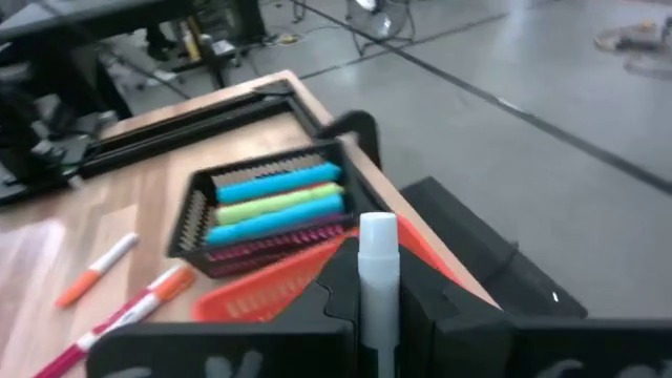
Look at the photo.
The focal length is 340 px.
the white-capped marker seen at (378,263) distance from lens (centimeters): 7.9
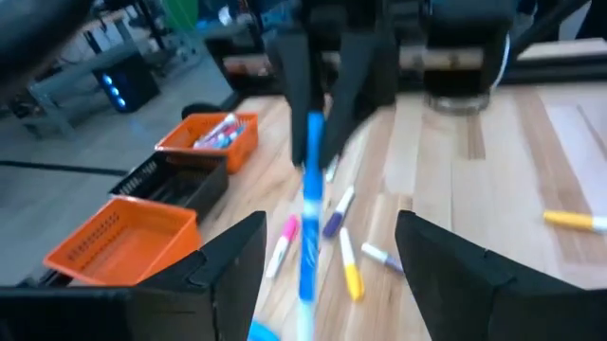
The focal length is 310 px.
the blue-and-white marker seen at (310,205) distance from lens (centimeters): 16.0
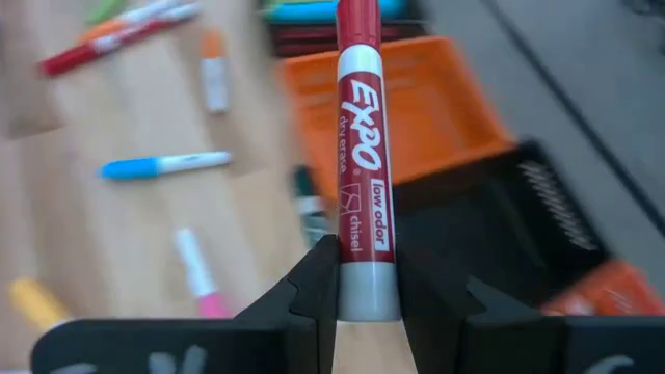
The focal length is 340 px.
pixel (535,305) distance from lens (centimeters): 23.1
